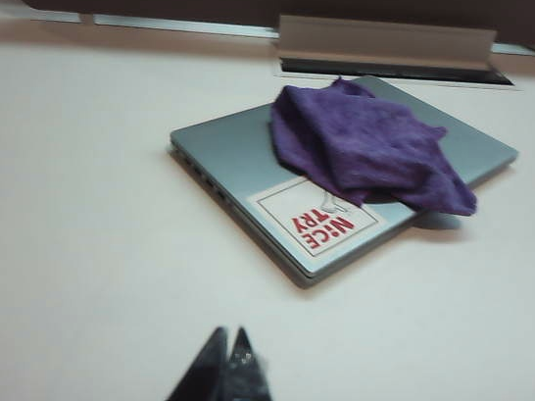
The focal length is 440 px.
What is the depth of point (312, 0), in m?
0.735
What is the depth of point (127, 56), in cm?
66.5
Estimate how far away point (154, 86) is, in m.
0.593
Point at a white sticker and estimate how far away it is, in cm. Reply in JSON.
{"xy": [318, 220], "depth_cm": 38.1}
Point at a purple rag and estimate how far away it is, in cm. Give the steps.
Location: (358, 143)
Edge pixels: (274, 106), (475, 199)
Size in pixels = sqrt((475 - 274)^2 + (199 - 106)^2) = 221 px
True size: about 22.5 cm
Distance from the camera = focal length * true size / size in pixels = 440 * 22.5 / 221 = 44.8 cm
